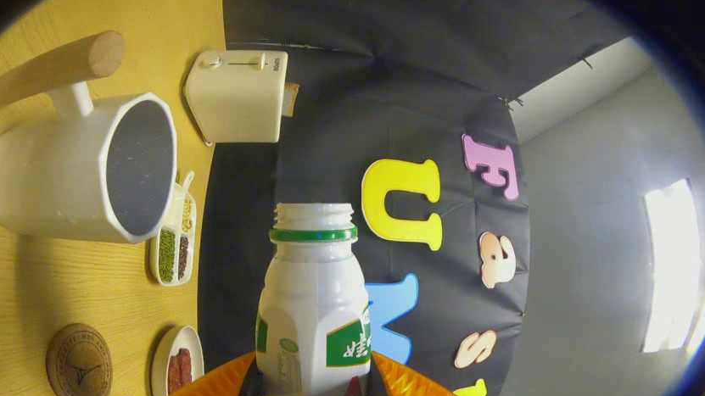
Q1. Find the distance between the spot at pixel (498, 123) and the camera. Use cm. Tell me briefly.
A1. The camera is 103.9 cm from the spot at pixel (498, 123).

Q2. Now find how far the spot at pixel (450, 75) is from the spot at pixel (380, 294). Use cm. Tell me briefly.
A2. The distance is about 95.6 cm.

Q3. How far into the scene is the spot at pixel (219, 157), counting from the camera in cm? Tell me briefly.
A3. Looks like 69.1 cm.

